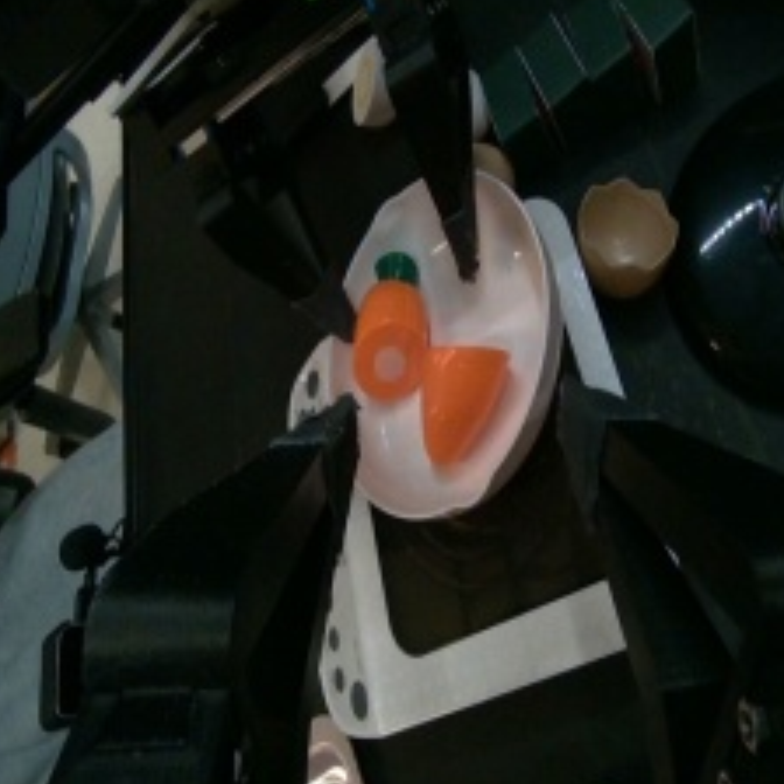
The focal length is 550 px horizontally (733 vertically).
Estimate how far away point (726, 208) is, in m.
0.203
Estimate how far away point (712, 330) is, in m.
0.201
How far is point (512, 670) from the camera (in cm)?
21.0
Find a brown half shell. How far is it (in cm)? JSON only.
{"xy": [624, 232], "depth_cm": 21.2}
